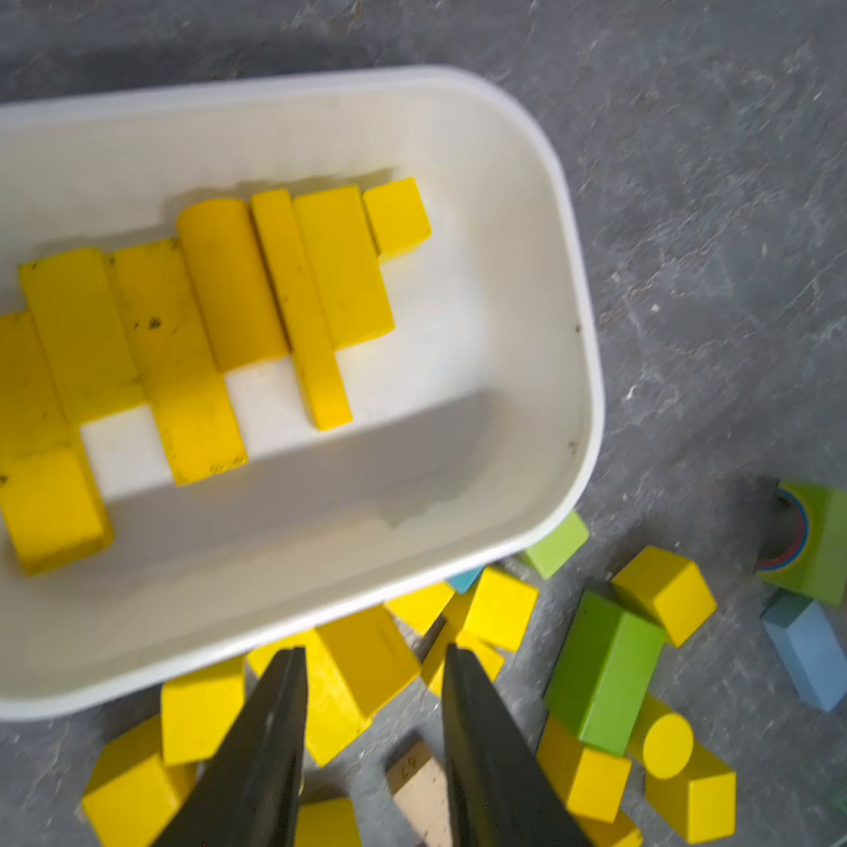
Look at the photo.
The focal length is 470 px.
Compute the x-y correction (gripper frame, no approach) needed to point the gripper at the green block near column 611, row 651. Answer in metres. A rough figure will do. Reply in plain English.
Aligning the claw with the green block near column 611, row 651 in the gripper's own frame takes 0.12 m right and 0.11 m down.

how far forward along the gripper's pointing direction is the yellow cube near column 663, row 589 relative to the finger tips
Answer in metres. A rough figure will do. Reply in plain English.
The axial distance from the jaws to the yellow cube near column 663, row 589 is 0.11 m.

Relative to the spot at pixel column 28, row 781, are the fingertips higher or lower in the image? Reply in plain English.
In the image, the fingertips appear higher than the spot at pixel column 28, row 781.

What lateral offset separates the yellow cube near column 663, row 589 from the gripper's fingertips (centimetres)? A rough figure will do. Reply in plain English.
The lateral move that lines the hand up with the yellow cube near column 663, row 589 is 15 cm right.

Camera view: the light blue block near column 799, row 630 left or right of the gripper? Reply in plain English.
Relative to the gripper, the light blue block near column 799, row 630 is on the right.

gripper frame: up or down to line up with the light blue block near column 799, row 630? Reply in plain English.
For pointing at the light blue block near column 799, row 630, the required vertical shift in gripper coordinates is down.

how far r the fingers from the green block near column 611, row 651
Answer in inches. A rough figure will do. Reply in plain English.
Measured at the fingertips, my distance to the green block near column 611, row 651 is 7 in.

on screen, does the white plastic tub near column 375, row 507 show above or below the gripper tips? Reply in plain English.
The white plastic tub near column 375, row 507 appears above the gripper tips in the photo.

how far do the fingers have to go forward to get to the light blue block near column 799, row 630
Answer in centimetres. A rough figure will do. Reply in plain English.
The forward offset of the light blue block near column 799, row 630 from the gripper's fingertips along the approach axis is 13 cm.

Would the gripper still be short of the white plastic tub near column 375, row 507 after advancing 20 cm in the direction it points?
no

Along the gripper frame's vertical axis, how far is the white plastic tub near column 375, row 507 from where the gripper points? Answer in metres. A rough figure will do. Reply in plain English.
In the gripper's own frame, the vertical correction needed to align with the white plastic tub near column 375, row 507 is 0.05 m down.

